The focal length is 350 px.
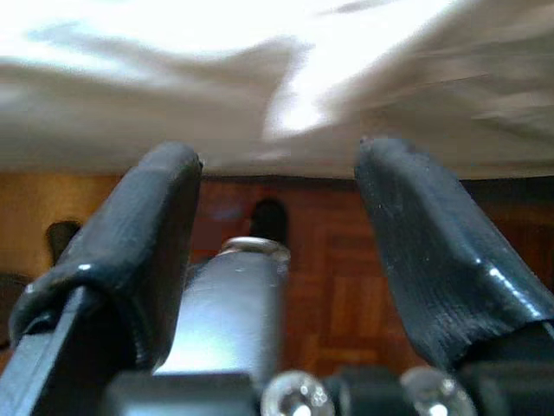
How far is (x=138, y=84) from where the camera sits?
0.194 meters

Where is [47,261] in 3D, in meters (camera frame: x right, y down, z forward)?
(-0.448, 0.109, 0.659)

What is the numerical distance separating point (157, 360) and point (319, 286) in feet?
2.194

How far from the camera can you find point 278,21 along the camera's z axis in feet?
0.496

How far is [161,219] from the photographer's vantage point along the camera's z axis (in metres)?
0.062

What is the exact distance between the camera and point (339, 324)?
0.716 meters

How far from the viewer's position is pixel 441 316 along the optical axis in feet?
0.201

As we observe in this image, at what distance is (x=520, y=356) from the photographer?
5.5cm

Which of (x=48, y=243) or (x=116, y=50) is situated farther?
(x=48, y=243)

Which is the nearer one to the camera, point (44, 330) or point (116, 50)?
point (44, 330)

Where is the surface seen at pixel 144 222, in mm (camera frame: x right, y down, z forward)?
(-23, 3, 59)

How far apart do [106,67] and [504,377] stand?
0.701ft

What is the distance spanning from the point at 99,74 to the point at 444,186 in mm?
195

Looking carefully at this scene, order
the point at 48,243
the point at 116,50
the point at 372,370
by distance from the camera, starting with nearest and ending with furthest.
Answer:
the point at 372,370 < the point at 116,50 < the point at 48,243

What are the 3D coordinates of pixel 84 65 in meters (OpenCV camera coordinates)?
(-0.107, -0.077, 0.188)

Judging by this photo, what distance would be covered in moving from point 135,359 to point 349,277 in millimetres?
678

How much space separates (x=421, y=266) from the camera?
0.065 m

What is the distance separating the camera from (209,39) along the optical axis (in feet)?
0.552

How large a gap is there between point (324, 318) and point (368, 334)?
98mm

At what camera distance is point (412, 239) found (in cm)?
6.8

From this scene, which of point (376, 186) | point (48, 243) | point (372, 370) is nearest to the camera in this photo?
point (372, 370)

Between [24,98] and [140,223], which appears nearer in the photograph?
[140,223]

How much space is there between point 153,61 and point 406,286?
17.2 cm
